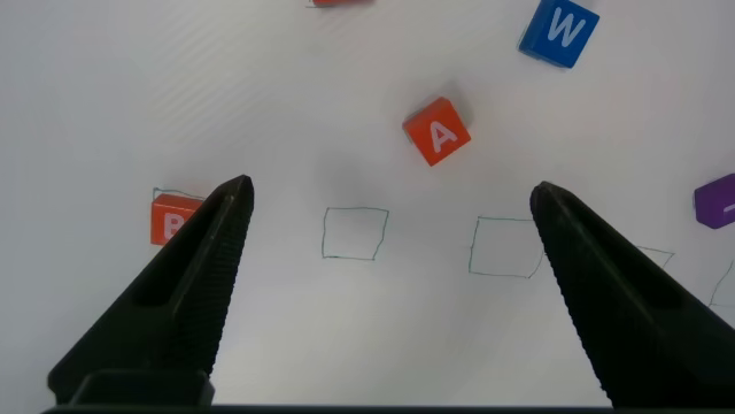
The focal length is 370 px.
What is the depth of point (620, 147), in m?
0.253
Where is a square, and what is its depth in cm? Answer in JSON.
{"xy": [353, 236], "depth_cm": 25.9}
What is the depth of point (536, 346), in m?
0.325
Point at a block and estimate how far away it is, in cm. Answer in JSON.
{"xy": [563, 24], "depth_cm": 20.1}
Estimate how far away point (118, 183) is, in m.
0.228
